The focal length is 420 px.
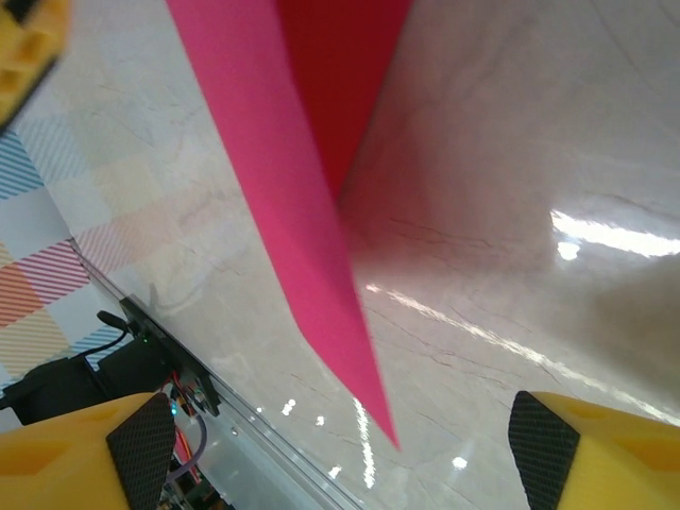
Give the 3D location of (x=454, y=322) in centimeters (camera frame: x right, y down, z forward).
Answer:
(3.6, 2.0, 12.5)

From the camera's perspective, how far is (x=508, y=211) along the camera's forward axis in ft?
0.31

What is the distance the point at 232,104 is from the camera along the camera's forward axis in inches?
5.69

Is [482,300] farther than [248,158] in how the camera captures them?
No

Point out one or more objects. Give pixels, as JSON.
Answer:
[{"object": "paper", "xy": [303, 213]}]

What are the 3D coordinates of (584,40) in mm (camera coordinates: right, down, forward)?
(42, -36, 69)

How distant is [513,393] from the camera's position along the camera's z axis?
0.399ft

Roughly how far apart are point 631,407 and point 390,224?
74mm

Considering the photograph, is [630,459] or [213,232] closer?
[630,459]

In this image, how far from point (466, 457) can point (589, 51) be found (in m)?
0.14

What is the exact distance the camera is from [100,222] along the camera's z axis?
16.41 inches

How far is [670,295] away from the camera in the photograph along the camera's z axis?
0.08 meters

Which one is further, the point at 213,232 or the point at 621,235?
the point at 213,232

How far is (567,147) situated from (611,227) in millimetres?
18

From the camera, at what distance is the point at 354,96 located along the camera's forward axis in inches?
4.20

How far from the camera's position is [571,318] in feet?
0.32

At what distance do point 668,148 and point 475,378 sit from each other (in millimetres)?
84

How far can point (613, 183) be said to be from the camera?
0.251ft
